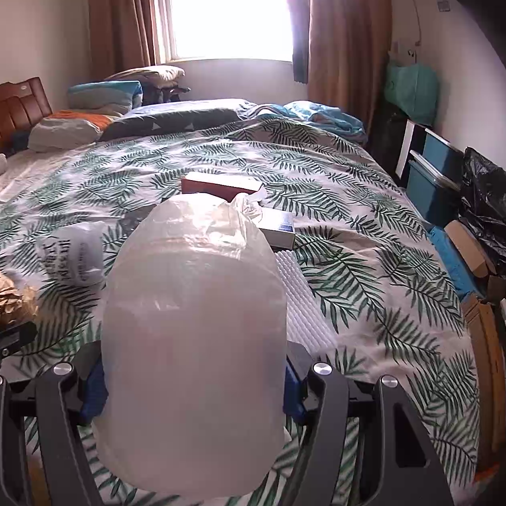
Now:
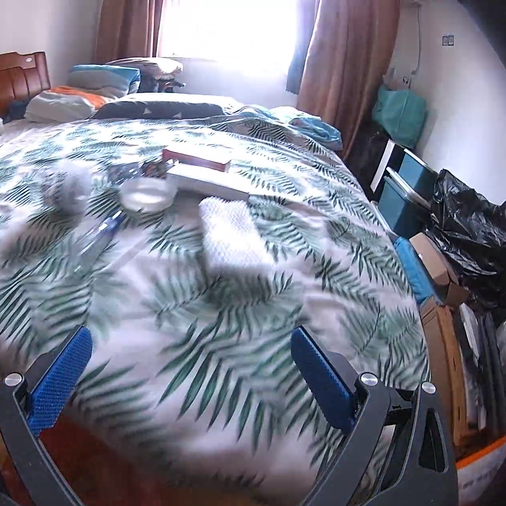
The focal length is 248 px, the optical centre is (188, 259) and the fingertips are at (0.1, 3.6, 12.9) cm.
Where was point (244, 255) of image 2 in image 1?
[303, 335]
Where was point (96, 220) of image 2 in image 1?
[116, 294]
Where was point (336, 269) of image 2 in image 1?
[397, 320]
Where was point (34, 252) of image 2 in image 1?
[51, 346]
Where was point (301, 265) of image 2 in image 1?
[364, 329]
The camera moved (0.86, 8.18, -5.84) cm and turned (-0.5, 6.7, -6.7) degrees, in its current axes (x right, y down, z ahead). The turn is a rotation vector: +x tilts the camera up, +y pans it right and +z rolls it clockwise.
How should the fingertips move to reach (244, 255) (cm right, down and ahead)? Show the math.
Match in image 1: (303, 335)
Lens distortion: too large to triangulate
Estimated depth ≈ 26.8 cm
Right of the camera ≈ 6.2 cm
Down from the camera ≈ -0.5 cm
From the fingertips = (right, down, depth) - fingertips = (6.2, -0.5, 26.8) - (0.1, 3.6, 12.9) = (6.1, -4.1, 13.9) cm
Would the fingertips close on that exact spot? no
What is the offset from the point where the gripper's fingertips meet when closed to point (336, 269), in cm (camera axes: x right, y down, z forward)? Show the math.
Match in image 1: (397, 320)
Lens distortion: too large to triangulate
Estimated depth ≈ 28.4 cm
Right of the camera ≈ 19.4 cm
Down from the camera ≈ 1.2 cm
From the fingertips = (right, down, depth) - fingertips = (19.4, 1.2, 28.4) - (0.1, 3.6, 12.9) = (19.3, -2.4, 15.5) cm
Would the fingertips close on that exact spot? no
